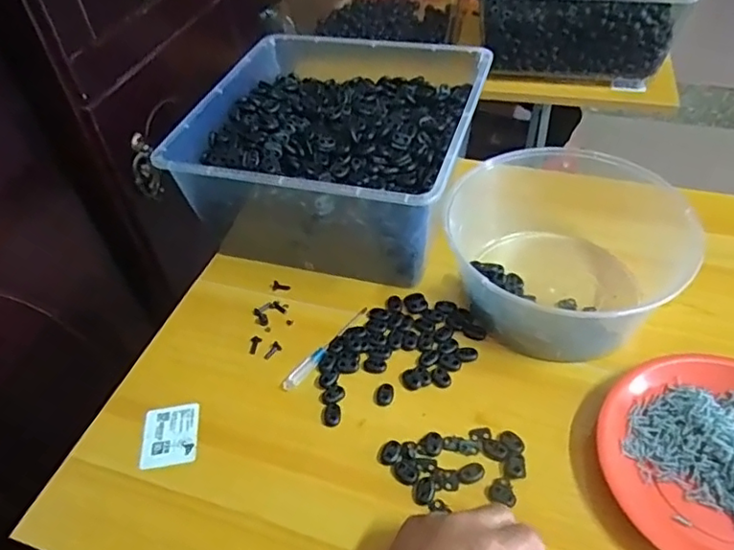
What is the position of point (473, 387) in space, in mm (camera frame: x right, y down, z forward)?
(99, 104, 544)

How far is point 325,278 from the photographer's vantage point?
0.657 m

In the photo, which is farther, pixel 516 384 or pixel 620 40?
pixel 620 40

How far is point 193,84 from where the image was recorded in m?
0.776

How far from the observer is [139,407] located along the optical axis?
545 mm

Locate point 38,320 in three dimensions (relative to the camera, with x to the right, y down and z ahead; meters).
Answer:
(-0.350, 0.049, 0.625)

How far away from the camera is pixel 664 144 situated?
1756 millimetres

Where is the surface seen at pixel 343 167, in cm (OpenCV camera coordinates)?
(-2.5, -11.4, 62.1)

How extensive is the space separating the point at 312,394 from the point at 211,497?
0.123 m

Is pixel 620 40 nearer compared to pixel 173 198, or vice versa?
pixel 173 198

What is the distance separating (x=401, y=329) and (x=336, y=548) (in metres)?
0.217

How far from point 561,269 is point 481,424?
0.684ft

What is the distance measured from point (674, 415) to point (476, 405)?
0.164 metres

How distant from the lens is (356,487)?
0.483 m

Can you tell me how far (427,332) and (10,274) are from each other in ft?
1.495

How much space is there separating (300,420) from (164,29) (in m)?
0.487

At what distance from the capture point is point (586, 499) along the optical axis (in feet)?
1.555

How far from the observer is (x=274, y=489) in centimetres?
49.1

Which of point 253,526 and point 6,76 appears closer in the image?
point 253,526

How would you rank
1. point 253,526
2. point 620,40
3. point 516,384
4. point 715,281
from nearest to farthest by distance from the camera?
point 253,526 < point 516,384 < point 715,281 < point 620,40

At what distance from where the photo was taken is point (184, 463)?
516 millimetres

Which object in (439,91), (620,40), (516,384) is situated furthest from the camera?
(620,40)

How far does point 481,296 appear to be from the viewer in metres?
0.565
